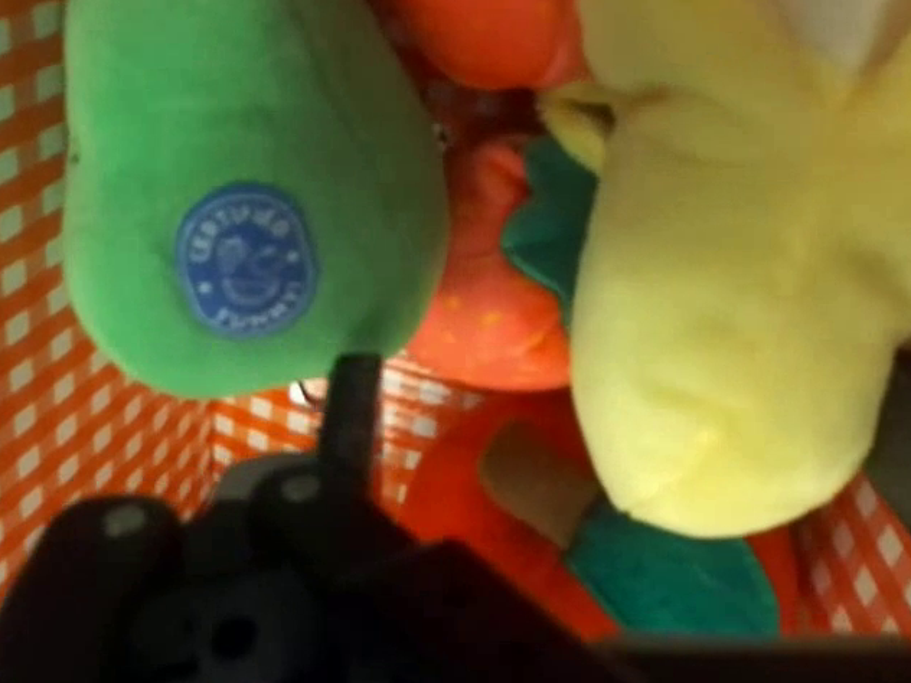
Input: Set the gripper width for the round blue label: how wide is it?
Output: Approximately 2.0 centimetres.
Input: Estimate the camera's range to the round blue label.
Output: Approximately 15.7 centimetres.
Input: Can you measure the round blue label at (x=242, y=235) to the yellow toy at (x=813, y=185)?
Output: Approximately 8.2 centimetres.
